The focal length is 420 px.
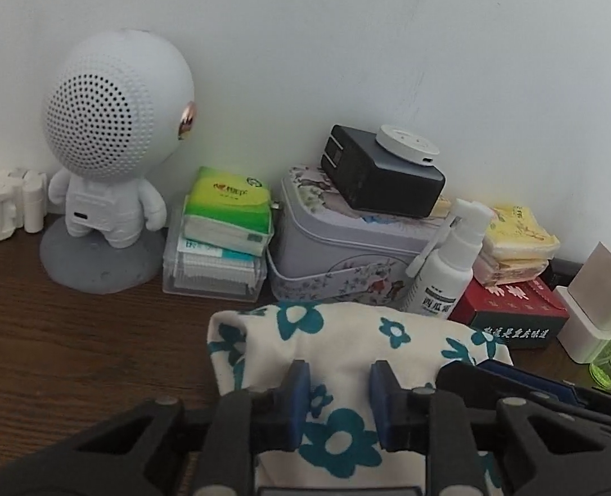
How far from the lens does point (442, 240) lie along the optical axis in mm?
220

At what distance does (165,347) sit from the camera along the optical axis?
0.629ft

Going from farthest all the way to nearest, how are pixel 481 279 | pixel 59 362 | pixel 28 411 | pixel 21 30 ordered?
pixel 481 279 → pixel 21 30 → pixel 59 362 → pixel 28 411

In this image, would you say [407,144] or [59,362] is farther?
[407,144]

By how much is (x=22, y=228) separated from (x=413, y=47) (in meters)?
0.28

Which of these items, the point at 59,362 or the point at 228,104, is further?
the point at 228,104

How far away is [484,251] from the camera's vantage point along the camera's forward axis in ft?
0.91

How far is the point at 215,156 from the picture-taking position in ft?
0.86

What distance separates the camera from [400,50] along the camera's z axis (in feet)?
0.80

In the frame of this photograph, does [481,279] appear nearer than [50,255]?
No

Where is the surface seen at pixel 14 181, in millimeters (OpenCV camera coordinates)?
(-184, -45, 216)

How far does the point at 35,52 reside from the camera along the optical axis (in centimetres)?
19.7

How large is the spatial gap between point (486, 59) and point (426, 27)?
0.173ft

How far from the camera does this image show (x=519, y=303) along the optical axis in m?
0.27

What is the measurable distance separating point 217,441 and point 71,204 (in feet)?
0.59

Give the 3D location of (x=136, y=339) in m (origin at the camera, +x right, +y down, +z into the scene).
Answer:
(-0.083, 0.043, 0.190)

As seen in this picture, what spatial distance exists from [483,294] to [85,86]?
26.0cm

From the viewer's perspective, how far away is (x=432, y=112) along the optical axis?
0.27 meters

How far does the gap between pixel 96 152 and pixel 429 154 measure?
0.590ft

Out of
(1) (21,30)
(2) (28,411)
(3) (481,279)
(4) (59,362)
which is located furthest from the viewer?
(3) (481,279)

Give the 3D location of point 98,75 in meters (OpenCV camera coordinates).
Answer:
(-0.092, -0.077, 0.158)

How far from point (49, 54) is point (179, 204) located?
0.441 feet

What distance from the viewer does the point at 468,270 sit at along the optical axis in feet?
0.72
